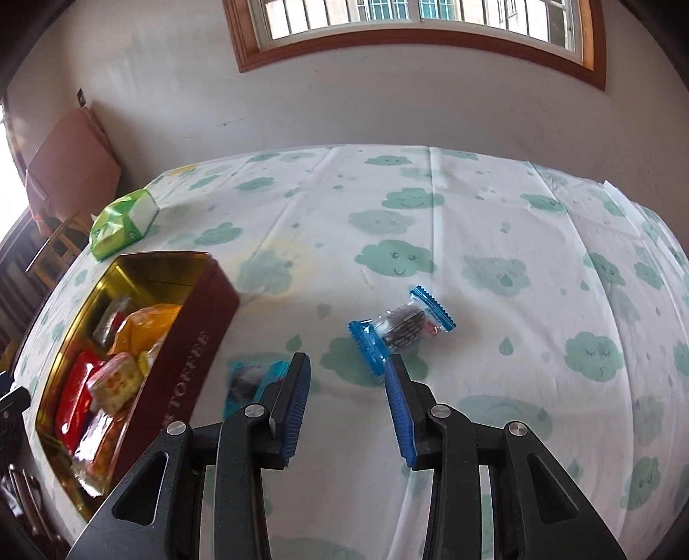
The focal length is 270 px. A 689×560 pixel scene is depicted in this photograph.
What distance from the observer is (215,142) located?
3.819 feet

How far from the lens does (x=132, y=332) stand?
0.166m

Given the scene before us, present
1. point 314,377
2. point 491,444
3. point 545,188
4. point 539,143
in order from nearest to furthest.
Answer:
point 491,444
point 314,377
point 545,188
point 539,143

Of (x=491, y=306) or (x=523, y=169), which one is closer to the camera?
(x=491, y=306)

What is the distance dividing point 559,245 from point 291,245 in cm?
28.4

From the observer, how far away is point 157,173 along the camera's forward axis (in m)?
1.435

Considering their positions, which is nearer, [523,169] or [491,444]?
[491,444]

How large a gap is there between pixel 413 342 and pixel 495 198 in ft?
0.727

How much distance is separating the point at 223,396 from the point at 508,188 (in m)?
0.386

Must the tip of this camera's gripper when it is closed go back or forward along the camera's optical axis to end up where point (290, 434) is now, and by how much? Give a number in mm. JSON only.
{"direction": "back", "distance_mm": 57}

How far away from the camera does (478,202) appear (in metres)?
0.268

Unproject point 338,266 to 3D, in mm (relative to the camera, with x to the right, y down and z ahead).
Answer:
(-6, -22, 228)

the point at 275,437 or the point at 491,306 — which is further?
the point at 491,306

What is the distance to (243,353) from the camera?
18.4 centimetres

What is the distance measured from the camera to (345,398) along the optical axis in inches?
6.11

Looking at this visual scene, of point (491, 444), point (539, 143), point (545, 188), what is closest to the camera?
point (491, 444)

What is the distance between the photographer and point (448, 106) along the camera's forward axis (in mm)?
767

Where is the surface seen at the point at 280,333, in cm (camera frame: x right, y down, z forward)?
(-4.8, 3.1, 19.2)

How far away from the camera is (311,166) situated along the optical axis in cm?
37.7

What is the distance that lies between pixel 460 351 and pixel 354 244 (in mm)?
135

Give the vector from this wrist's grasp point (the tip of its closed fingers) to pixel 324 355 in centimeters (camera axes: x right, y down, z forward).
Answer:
(-1.6, 0.6, 4.7)

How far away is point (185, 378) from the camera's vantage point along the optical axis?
152 mm

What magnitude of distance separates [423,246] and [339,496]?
207 millimetres

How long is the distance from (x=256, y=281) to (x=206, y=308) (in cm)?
6.4

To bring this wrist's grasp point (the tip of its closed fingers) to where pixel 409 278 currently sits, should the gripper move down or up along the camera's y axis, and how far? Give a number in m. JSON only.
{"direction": "up", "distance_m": 0.048}

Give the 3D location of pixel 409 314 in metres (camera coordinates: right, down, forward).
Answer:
(0.040, 0.014, 0.165)

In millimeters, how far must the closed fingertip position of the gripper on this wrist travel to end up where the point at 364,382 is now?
39
